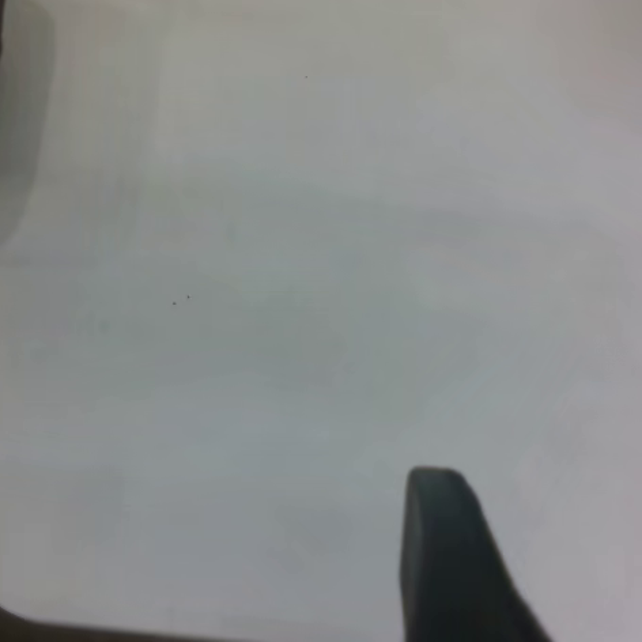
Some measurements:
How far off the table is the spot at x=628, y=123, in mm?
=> Around 0 mm
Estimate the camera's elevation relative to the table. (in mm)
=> Around 414 mm
